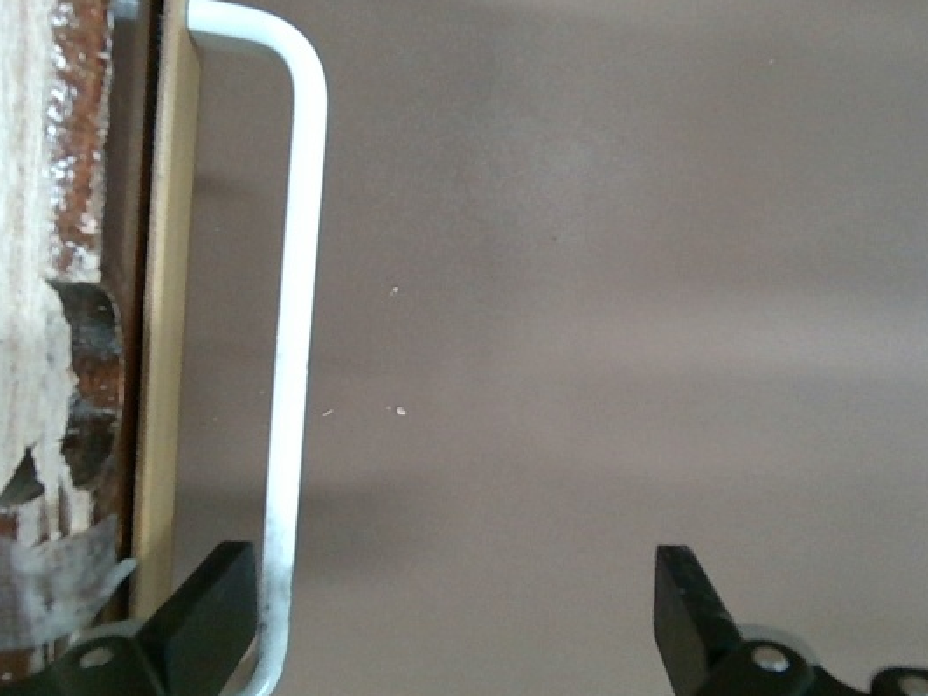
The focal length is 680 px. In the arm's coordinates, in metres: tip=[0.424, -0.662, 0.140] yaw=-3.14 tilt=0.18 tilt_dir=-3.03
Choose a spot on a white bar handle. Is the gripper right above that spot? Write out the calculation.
White bar handle: at (219, 25)
Going straight down, the gripper lands at: (417, 442)
Error right in the picture ≈ -0.046 m
Error up in the picture ≈ 0.124 m
Picture right, in the arm's axes = (cos(yaw), sin(yaw)) = (cos(-3.14), sin(-3.14)) = (-1.000, -0.002)
Picture up, in the arm's axes = (-sin(yaw), cos(yaw)) = (0.002, -1.000)
Move = error right × picture right + error up × picture up = -0.046 × (-1.000, -0.002) + 0.124 × (0.002, -1.000) = (0.046, -0.124) m
Goal = tip + move = (0.424, -0.662) + (0.046, -0.124) = (0.470, -0.786) m
Distance to move = √(0.046² + (-0.124)²) = 0.132 m
Lined up (within 0.02 m)? 0.132 ≥ 0.02, so no
